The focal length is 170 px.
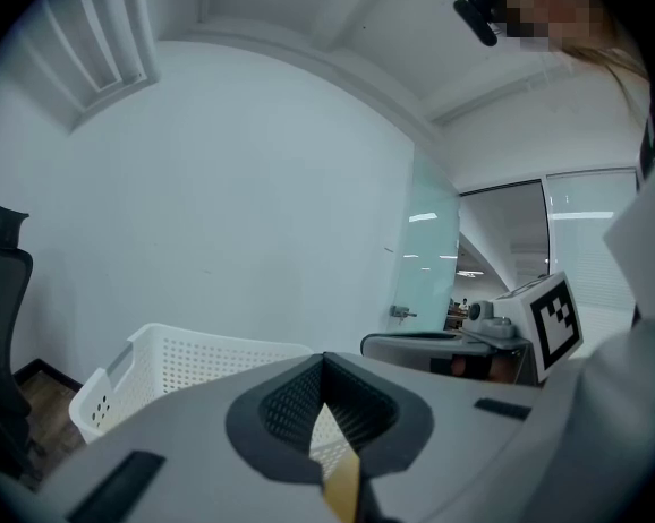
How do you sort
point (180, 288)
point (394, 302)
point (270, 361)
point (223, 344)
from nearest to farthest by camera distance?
point (223, 344) → point (270, 361) → point (180, 288) → point (394, 302)

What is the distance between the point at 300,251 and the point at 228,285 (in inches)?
16.27

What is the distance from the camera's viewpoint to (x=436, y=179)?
1418 millimetres

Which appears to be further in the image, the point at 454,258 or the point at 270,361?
the point at 454,258

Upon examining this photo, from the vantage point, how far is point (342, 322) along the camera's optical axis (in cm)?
105.2

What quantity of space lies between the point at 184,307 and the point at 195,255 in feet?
0.854

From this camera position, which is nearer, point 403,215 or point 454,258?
point 403,215

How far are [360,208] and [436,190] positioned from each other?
3.105 ft

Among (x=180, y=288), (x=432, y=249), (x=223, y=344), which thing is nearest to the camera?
(x=223, y=344)

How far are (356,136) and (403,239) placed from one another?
2.790 feet

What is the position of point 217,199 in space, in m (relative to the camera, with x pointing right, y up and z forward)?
(-0.534, 0.306, 0.720)

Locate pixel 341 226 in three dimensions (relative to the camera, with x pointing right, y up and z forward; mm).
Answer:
(87, 212, 1030)

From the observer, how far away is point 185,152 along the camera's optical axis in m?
0.626

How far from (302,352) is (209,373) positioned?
22.9 centimetres

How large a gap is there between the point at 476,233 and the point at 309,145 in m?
3.060

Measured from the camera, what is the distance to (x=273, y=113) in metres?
0.814

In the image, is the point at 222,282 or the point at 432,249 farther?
the point at 432,249

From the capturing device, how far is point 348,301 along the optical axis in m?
1.065

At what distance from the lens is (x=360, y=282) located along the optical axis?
1106 millimetres

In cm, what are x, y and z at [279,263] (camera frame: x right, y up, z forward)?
(-25.1, -0.8, 86.8)

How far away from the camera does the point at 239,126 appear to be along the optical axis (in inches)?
29.02

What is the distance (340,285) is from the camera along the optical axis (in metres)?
1.037

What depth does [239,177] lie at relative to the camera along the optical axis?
0.762m
